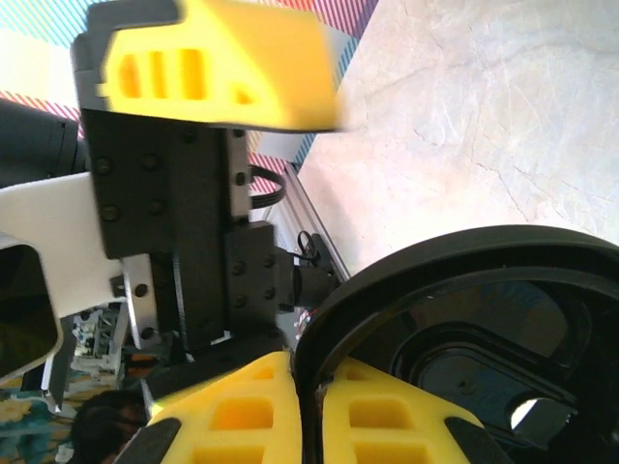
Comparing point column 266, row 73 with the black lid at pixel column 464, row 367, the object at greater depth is the black lid at pixel column 464, row 367.
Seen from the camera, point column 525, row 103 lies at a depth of 35.1 centimetres.
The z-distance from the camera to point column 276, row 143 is 75.4 centimetres.
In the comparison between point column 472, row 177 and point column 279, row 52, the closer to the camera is point column 279, row 52.
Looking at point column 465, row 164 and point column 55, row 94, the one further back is point column 55, row 94.
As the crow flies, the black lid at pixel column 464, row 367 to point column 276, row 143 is 69.4 centimetres.
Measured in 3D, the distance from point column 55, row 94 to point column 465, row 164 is 59.8 centimetres.
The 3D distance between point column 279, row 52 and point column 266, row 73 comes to 0.7 centimetres.
